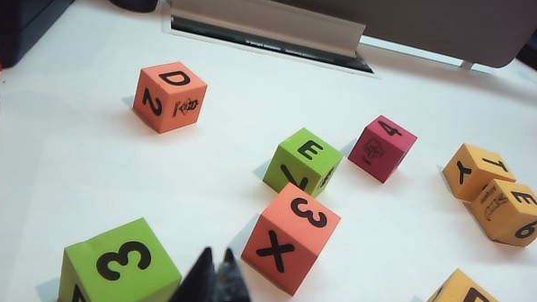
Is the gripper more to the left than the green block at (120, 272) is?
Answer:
No
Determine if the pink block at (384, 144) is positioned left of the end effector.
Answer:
No
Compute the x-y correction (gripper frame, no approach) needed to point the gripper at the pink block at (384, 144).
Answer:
You'd move 15.0cm right and 18.8cm down.
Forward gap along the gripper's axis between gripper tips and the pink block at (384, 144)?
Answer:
Approx. 31.8cm.
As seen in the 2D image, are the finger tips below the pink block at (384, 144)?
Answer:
Yes.
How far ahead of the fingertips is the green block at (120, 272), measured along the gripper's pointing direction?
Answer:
Approx. 9.2cm.
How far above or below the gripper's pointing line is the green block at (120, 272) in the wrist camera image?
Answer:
Estimate: 12.0cm down.
